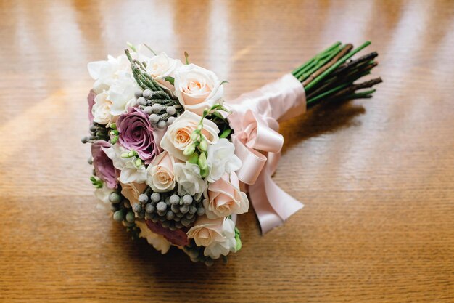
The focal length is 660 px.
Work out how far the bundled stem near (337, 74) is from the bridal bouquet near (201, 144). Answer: 27.8 centimetres
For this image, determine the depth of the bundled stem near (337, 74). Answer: 80.0 centimetres
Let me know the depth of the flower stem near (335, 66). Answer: 79.4 centimetres
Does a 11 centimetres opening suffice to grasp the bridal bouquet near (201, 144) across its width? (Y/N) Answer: N
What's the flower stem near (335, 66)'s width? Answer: 0.6 centimetres
